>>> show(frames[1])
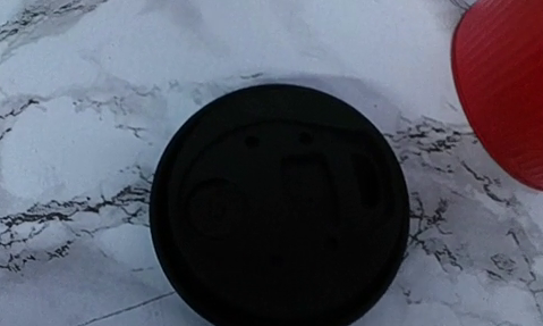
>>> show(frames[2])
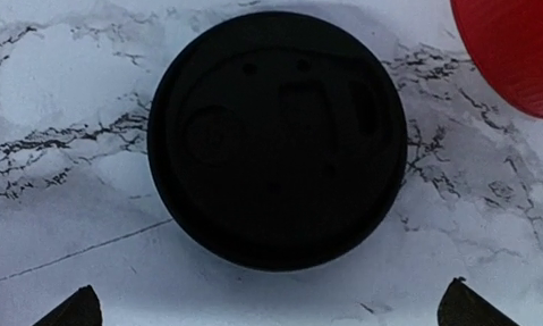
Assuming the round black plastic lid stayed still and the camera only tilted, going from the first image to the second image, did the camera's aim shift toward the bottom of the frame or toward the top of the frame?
Toward the bottom of the frame
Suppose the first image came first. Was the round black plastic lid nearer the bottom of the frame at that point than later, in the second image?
Yes
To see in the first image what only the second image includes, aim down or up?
Down
